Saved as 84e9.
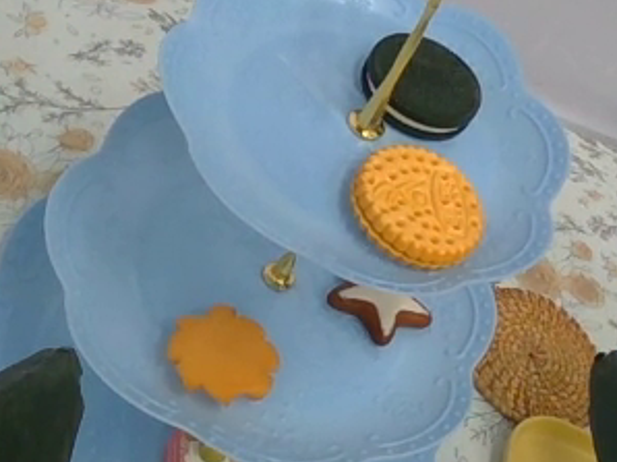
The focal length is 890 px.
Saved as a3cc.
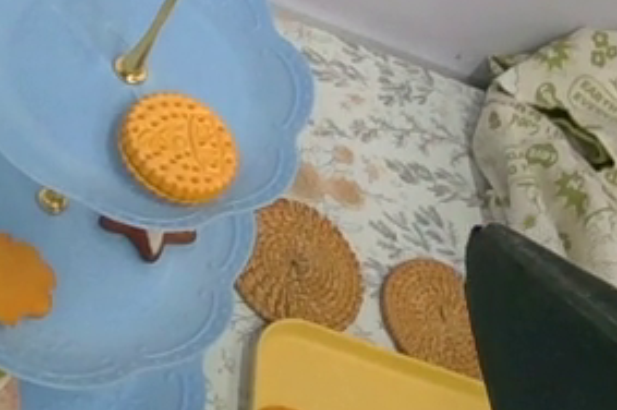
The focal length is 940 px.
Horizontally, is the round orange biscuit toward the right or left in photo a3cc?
Left.
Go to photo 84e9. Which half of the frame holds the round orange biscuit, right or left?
Right.
